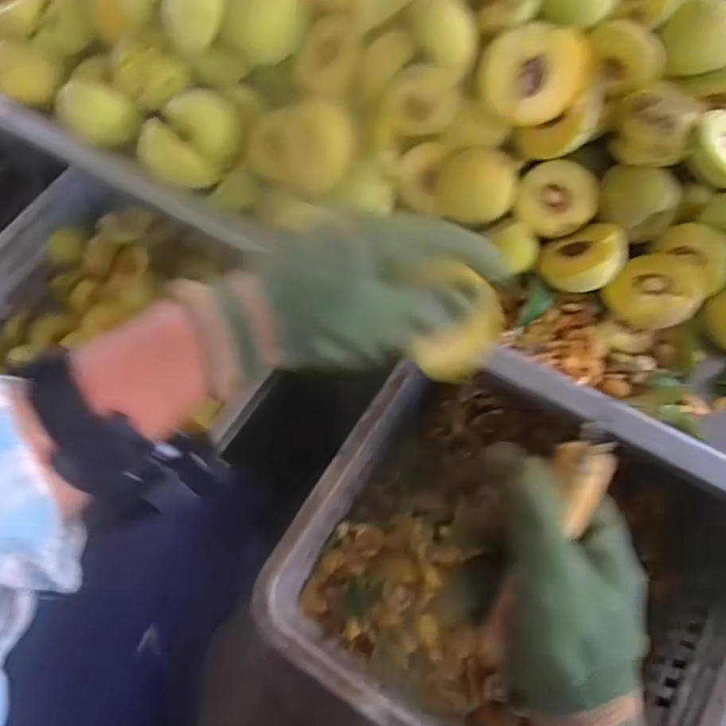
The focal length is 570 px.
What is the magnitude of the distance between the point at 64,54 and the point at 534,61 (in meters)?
0.370

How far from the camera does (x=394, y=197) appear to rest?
0.454 meters

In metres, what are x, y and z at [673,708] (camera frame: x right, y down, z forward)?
(0.257, 0.286, 0.469)

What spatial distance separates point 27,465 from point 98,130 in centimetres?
31.0

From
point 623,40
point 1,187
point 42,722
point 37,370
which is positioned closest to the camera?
point 37,370

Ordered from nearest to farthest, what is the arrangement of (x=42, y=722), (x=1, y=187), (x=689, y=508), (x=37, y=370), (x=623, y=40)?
(x=37, y=370)
(x=42, y=722)
(x=623, y=40)
(x=689, y=508)
(x=1, y=187)

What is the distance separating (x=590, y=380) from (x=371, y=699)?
299 mm

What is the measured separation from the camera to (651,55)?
0.387m

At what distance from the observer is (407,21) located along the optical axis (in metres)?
0.371

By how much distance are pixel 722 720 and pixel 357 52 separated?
561 millimetres

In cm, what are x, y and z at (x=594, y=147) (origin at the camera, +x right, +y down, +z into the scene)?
(17.3, -16.1, 42.3)

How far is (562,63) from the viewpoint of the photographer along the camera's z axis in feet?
1.234

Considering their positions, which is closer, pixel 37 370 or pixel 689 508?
pixel 37 370

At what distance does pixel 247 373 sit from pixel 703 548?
53.4 centimetres

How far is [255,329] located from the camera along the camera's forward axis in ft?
0.841

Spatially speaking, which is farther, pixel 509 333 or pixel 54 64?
pixel 54 64

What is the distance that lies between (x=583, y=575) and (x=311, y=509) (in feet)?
0.961

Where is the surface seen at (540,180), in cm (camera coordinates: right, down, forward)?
(13.4, -13.7, 42.6)

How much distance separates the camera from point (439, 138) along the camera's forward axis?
43.6cm

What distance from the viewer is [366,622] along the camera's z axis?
555mm

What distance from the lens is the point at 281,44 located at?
409mm

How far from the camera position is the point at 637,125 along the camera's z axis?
1.291 ft
